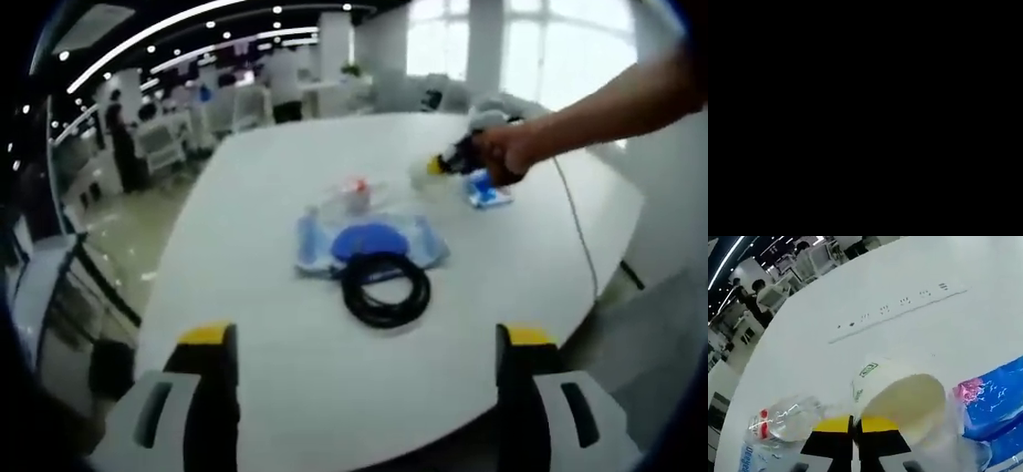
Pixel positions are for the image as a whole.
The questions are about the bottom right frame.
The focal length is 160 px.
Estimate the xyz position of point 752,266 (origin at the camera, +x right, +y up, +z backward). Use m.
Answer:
(-3.881, 3.078, -3.754)

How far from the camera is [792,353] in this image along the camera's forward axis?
0.36 metres

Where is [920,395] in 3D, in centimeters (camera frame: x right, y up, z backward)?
(4.1, -3.2, -11.0)

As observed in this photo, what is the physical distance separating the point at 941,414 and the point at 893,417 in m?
0.05

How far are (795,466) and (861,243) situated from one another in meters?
2.70

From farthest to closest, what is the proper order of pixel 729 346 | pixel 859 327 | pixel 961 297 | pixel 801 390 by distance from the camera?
1. pixel 729 346
2. pixel 859 327
3. pixel 801 390
4. pixel 961 297

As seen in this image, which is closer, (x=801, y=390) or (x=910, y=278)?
(x=801, y=390)

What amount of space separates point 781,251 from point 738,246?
227.0 centimetres

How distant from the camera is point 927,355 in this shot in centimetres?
18.8

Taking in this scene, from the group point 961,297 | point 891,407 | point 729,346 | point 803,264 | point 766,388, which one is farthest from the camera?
point 729,346

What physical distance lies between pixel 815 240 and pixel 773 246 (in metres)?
0.97

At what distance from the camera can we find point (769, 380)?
337mm

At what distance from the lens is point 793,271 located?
2.75 meters

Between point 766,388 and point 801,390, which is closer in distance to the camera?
point 801,390

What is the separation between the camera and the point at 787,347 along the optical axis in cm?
39.5

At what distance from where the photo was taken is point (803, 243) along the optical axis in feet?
6.09

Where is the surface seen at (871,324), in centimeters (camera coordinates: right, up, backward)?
(1.1, 5.4, -28.1)

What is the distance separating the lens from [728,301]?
3.82 metres

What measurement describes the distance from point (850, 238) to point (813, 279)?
2.851 feet

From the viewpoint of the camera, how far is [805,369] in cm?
28.9

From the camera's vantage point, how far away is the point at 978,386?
0.385 ft

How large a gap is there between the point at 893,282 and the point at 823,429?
0.35 meters
